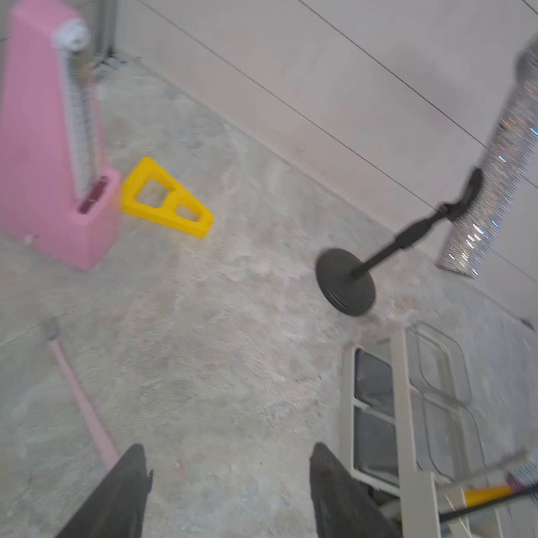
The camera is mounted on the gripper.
What direction, left or right, puts the gripper in line with the black round-based stand near (351, 294)? right
Say the depth of the black round-based stand near (351, 294). 46.1 cm
